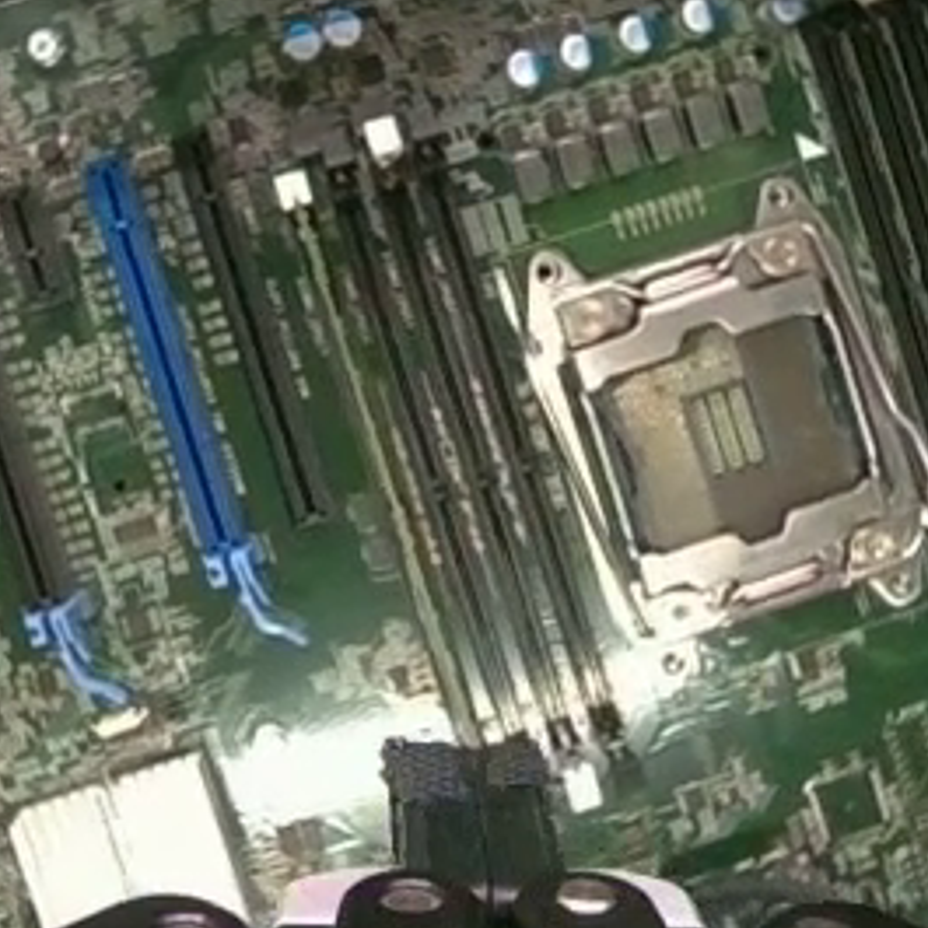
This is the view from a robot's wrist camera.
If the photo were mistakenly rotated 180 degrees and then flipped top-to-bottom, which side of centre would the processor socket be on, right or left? left
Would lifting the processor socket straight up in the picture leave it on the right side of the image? yes
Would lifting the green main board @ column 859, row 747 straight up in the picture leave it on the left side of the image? no
